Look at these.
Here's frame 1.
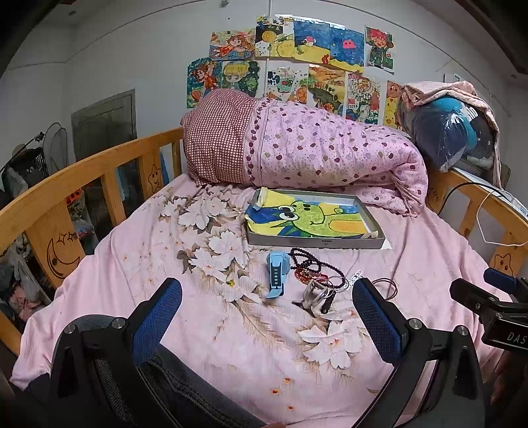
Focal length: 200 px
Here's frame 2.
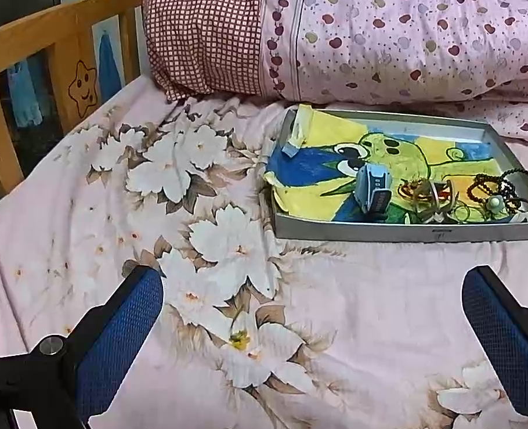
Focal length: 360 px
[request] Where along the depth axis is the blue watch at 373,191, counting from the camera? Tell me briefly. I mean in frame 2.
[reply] Roughly 0.365 m.
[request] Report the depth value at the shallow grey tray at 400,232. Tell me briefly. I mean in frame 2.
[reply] I'd estimate 0.361 m.
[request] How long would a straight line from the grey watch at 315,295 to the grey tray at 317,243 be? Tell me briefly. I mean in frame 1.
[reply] ~0.143 m
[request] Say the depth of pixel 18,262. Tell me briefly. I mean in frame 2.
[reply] Its depth is about 0.321 m.
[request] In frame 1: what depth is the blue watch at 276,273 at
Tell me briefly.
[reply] I'd estimate 0.345 m.
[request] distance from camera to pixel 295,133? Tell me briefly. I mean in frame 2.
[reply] About 0.523 m from the camera.
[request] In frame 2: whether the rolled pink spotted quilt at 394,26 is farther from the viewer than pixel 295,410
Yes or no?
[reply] Yes.
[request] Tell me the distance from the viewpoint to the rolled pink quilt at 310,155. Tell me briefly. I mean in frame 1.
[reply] It's roughly 0.621 m from the lens.
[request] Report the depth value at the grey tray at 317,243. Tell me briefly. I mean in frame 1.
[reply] Maybe 0.458 m.
